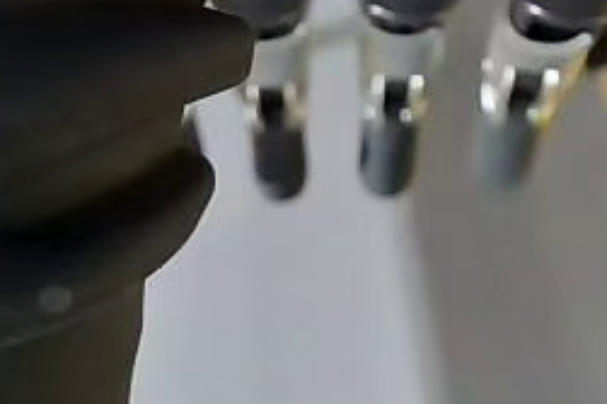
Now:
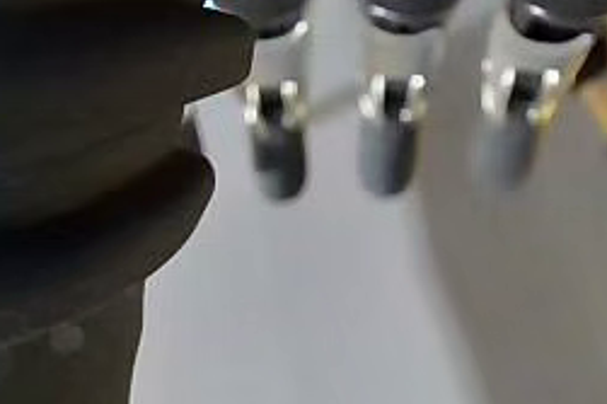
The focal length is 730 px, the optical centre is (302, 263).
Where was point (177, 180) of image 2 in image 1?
on the gripper
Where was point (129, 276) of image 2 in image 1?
on the gripper
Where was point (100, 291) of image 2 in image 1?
on the gripper
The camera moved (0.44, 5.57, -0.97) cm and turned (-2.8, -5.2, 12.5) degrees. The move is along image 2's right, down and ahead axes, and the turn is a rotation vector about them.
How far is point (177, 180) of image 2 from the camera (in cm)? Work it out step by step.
In image 1: it moves with the camera, so can't triangulate
Depth by eye ~ 6.8 cm
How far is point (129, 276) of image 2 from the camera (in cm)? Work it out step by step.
In image 1: it moves with the camera, so can't triangulate
Depth by eye ~ 6.4 cm
